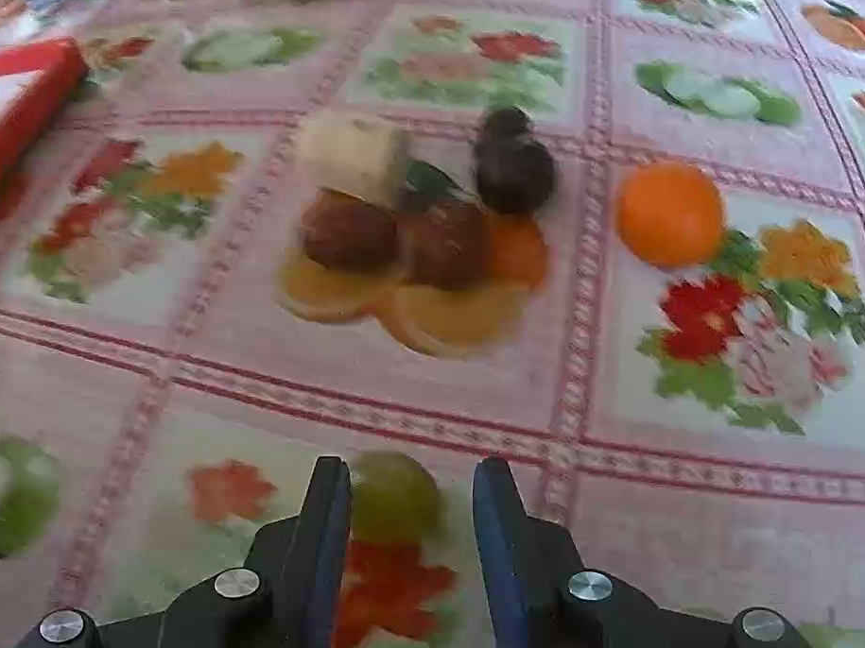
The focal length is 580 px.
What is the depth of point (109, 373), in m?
0.174
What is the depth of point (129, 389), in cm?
16.9
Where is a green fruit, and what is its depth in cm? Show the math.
Location: (398, 503)
Endpoints: (395, 451), (395, 544)
Apparent size = 544 − 451 = 93 px
Physical size ≈ 2.3 cm
Depth = focal length × physical size / apparent size = 580 × 2.3 / 93 = 14.3 cm
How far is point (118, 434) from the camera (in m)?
0.161
